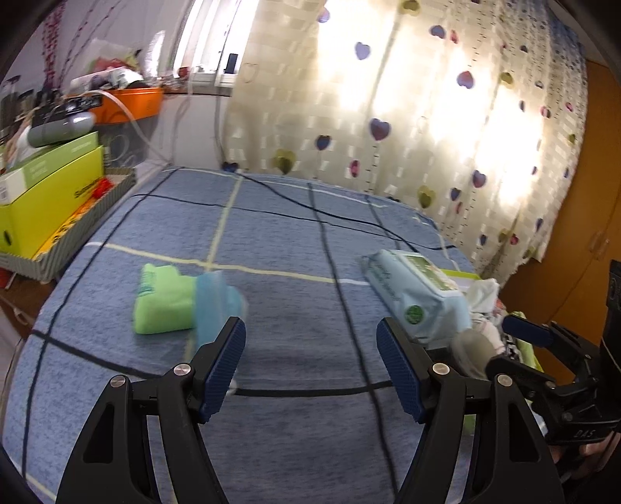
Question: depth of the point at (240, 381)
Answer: approximately 18.1 cm

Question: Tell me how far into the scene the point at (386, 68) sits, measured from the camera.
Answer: approximately 47.0 cm

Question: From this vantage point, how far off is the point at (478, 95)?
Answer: approximately 44.2 cm

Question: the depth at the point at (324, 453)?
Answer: approximately 14.5 cm

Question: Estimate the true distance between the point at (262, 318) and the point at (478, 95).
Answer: approximately 80.8 cm

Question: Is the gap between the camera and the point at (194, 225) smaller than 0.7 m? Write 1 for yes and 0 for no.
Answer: 1

